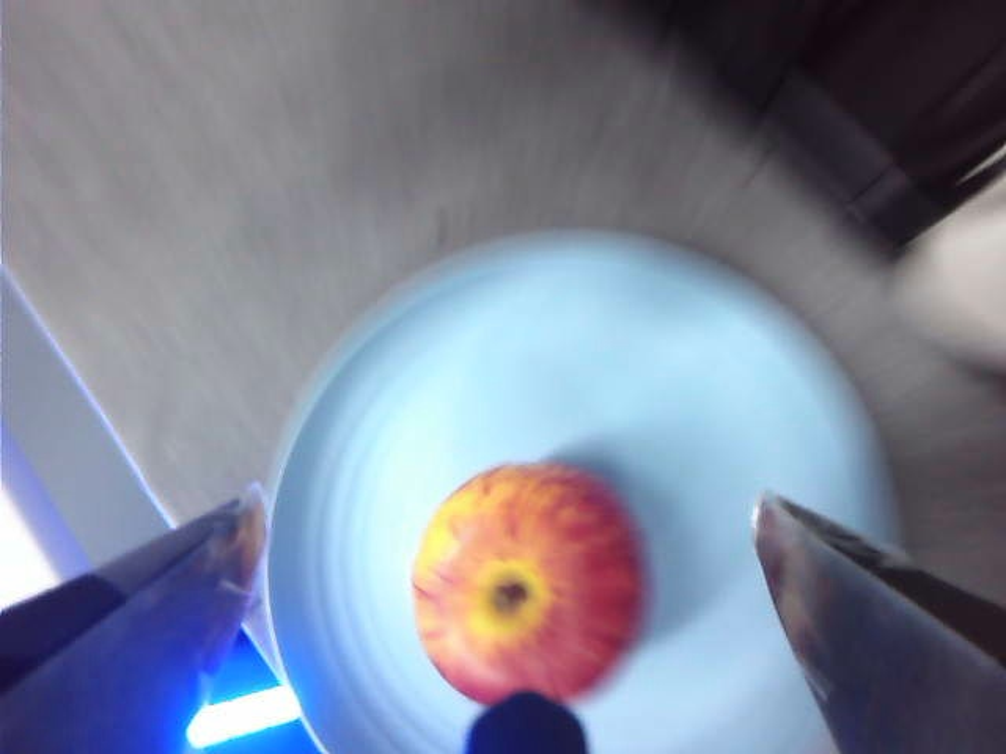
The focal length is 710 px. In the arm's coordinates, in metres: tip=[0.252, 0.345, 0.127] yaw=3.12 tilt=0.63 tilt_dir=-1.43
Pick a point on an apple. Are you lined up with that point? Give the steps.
Apple: at (528, 580)
Going straight down, the gripper lands at: (533, 521)
Offset right in the image ~ -0.001 m
Offset up in the image ~ -0.014 m
Image right, in the arm's axes = (cos(yaw), sin(yaw)) = (cos(3.12), sin(3.12)) = (-1.000, 0.022)
Image up, in the arm's axes = (-sin(yaw), cos(yaw)) = (-0.022, -1.000)
Move = offset right * image right + offset up * image up = -0.001 * (-1.000, 0.022) + (-0.014) * (-0.022, -1.000) = (0.001, 0.014) m
New position = tip + move = (0.252, 0.345) + (0.001, 0.014) = (0.253, 0.359) m
Length of the move = sqrt(0.001**2 + 0.014**2) = 0.014 m
Lined up (within 0.02 m)? 0.014 < 0.02, so yes
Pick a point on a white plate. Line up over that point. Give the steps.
White plate: at (605, 352)
Going straight down, the gripper lands at: (533, 521)
Offset right in the image ~ 0.021 m
Offset up in the image ~ 0.061 m
Image right, in the arm's axes = (cos(yaw), sin(yaw)) = (cos(3.12), sin(3.12)) = (-1.000, 0.022)
Image up, in the arm's axes = (-sin(yaw), cos(yaw)) = (-0.022, -1.000)
Move = offset right * image right + offset up * image up = 0.021 * (-1.000, 0.022) + 0.061 * (-0.022, -1.000) = (-0.022, -0.061) m
New position = tip + move = (0.252, 0.345) + (-0.022, -0.061) = (0.230, 0.284) m
Length of the move = sqrt((-0.022)**2 + (-0.061)**2) = 0.065 m
Lined up to begin with (within 0.02 m)? 0.065 >= 0.02, so no
